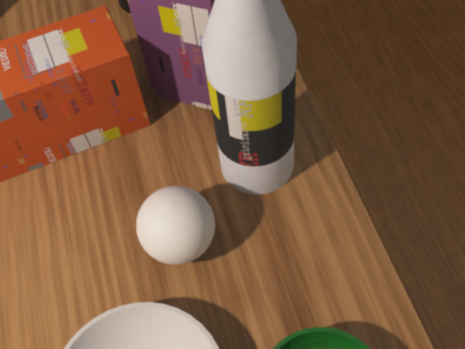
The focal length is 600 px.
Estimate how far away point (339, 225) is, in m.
0.455
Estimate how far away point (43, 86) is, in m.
0.439
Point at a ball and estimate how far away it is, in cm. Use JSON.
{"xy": [175, 225], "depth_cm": 40.5}
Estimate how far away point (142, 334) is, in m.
0.410
